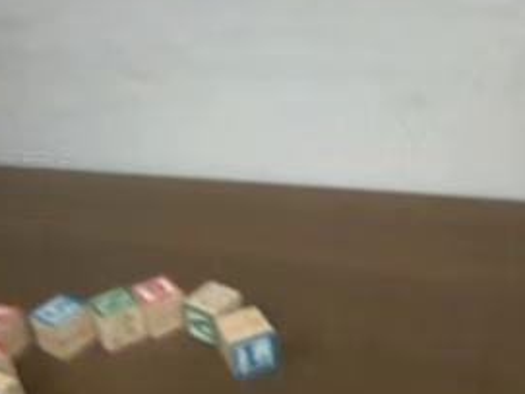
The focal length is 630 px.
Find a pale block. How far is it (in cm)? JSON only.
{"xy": [216, 299], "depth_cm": 45.5}
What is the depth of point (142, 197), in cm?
68.9
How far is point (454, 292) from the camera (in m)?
0.499
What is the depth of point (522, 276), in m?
0.514
